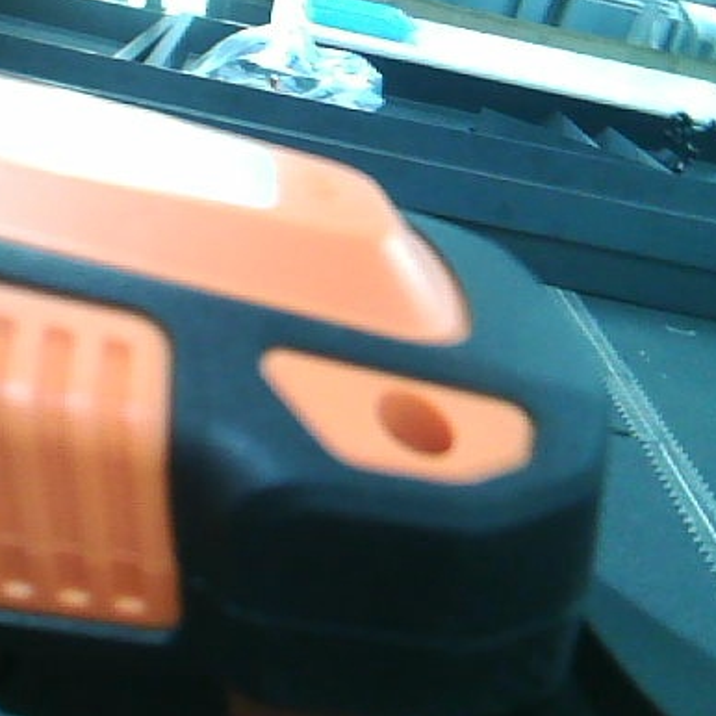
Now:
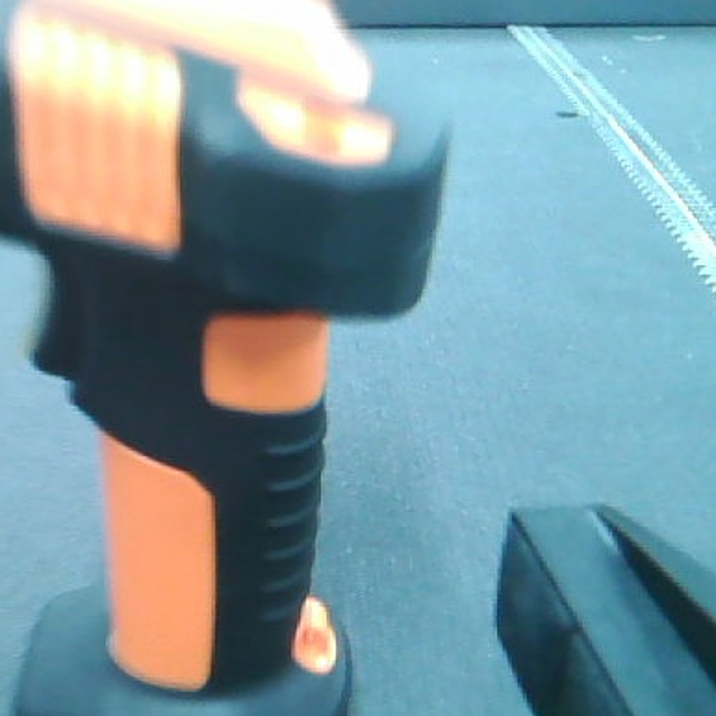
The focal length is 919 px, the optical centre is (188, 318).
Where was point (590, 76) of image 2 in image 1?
[633, 379]
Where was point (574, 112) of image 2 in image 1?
[625, 429]
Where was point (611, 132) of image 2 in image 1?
[665, 468]
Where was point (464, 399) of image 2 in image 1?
out of view
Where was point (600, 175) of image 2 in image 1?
[664, 534]
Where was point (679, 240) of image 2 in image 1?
out of view
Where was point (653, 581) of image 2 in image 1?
on the gripper
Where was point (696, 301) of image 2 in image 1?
out of view
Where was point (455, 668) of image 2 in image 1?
out of view
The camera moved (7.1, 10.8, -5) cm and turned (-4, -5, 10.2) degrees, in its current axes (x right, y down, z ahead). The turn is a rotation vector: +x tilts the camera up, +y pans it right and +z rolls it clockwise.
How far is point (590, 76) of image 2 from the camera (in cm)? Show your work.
In image 1: (633, 379)
Lens distortion: small
Corrected for the turn = (633, 379) rotated by (4, 5, -10.2) degrees = (735, 225)
Parallax in y = 225 - 76 = 149 px
Pixels from centre = 225 - 318 = -93 px
Depth = (focal length * move down - pixels from centre * move ahead) / parallax = (919 * 10.8 - (-93) * (-5)) / 149 = (9925.2 - 465) / 149 = 9460.2 / 149 = 63.5 cm
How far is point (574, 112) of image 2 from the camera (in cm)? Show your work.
In image 1: (625, 429)
Lens distortion: small
Corrected for the turn = (625, 429) rotated by (4, 5, -10.2) degrees = (734, 279)
Parallax in y = 279 - 112 = 167 px
Pixels from centre = 279 - 318 = -39 px
Depth = (focal length * move down - pixels from centre * move ahead) / parallax = (919 * 10.8 - (-39) * (-5)) / 167 = (9925.2 - 195) / 167 = 9730.2 / 167 = 58.3 cm
